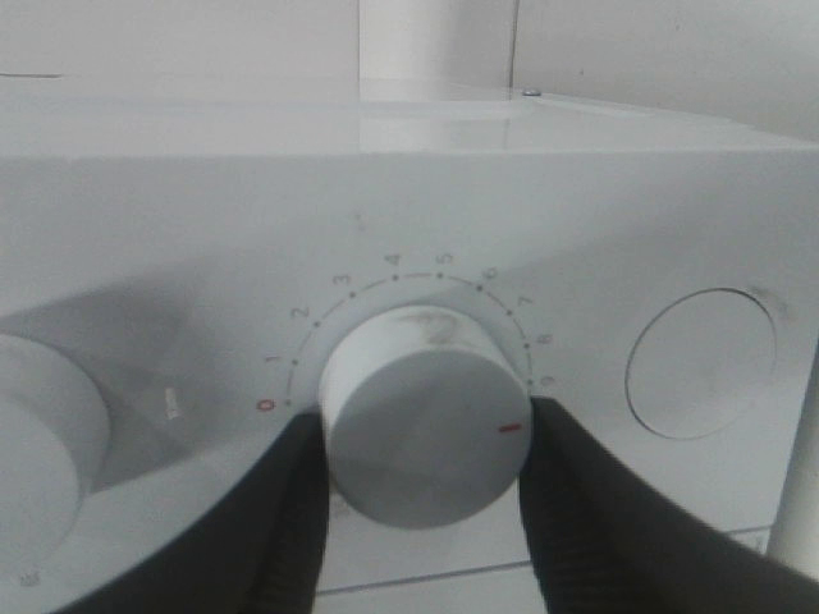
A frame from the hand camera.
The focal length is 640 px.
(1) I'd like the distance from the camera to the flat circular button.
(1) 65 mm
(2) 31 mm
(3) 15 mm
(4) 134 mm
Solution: 4
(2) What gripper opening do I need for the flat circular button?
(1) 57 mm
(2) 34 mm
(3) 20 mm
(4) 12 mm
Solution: 2
